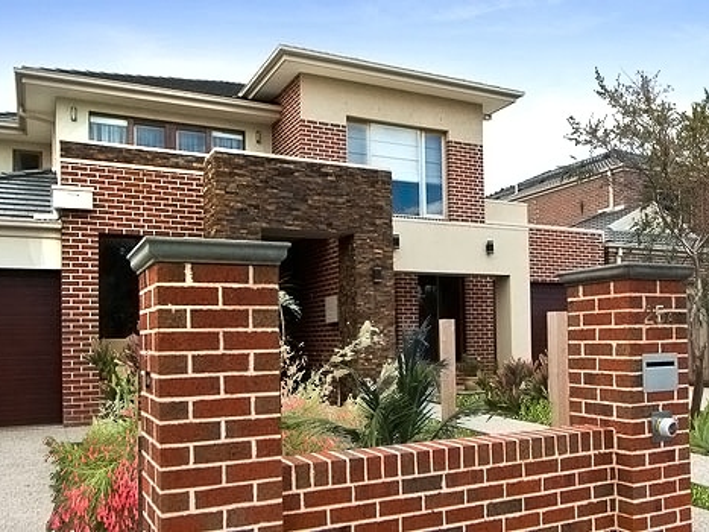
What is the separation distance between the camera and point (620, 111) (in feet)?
31.5

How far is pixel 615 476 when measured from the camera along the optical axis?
4027mm

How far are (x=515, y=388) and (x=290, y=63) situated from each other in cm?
658

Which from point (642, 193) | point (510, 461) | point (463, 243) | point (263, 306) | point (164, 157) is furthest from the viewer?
point (463, 243)

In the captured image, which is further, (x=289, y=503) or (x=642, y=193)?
(x=642, y=193)

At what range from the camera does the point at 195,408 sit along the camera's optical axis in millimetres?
2804

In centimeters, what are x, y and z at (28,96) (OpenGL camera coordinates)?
(-553, 287, -1318)

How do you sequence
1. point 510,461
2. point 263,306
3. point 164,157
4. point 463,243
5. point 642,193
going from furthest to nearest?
point 463,243, point 164,157, point 642,193, point 510,461, point 263,306

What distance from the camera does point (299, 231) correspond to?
445 inches

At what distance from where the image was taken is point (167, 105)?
13744mm

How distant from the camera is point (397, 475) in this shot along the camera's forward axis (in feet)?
11.0

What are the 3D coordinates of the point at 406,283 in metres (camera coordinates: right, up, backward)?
(0.96, -0.32, -14.31)

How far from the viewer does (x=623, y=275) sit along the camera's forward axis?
4.04 metres

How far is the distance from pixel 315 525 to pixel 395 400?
7.84ft

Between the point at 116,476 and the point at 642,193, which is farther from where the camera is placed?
the point at 642,193

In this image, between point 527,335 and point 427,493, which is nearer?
point 427,493

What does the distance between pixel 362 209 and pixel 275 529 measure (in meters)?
8.97

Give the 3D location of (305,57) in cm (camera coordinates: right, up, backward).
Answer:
(-82, 354, -1307)

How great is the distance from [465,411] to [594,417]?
6.16ft

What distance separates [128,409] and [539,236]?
11731 mm

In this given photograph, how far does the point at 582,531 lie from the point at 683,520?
0.64 m

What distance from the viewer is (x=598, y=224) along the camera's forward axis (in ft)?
69.1

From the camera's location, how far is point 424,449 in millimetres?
3500
